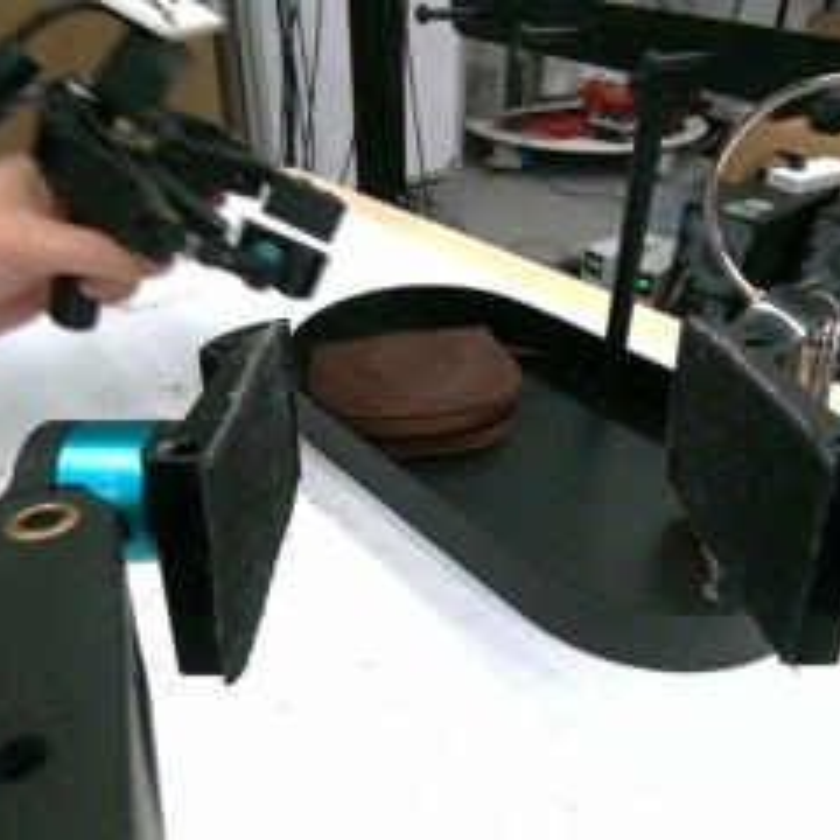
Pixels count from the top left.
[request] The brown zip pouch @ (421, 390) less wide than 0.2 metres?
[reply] Yes.
